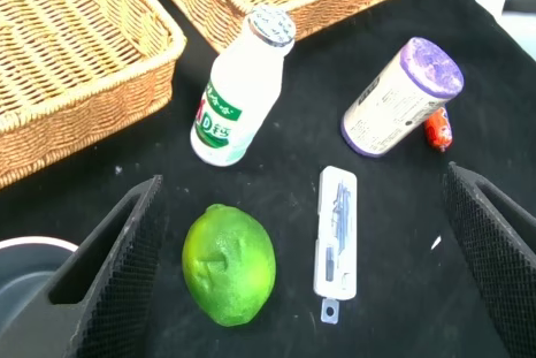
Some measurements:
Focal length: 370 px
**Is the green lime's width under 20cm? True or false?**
true

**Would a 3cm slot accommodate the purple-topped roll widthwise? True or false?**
false

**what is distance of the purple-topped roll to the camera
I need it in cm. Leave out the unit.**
33.5

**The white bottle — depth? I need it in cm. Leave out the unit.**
25.2

